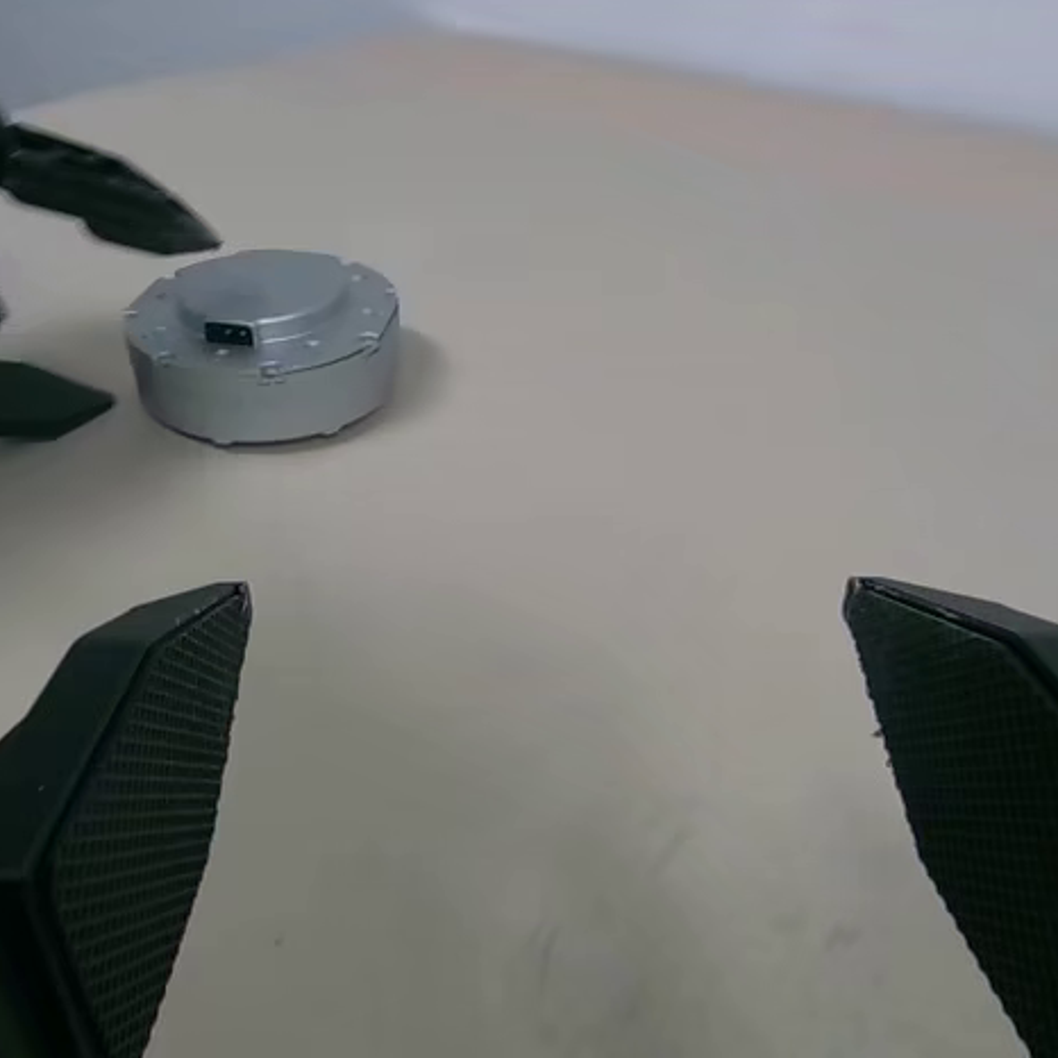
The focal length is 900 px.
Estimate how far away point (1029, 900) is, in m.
0.071
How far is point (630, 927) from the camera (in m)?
0.164
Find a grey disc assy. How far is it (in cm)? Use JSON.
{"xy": [266, 343], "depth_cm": 27.7}
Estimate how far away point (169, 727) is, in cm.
7.8
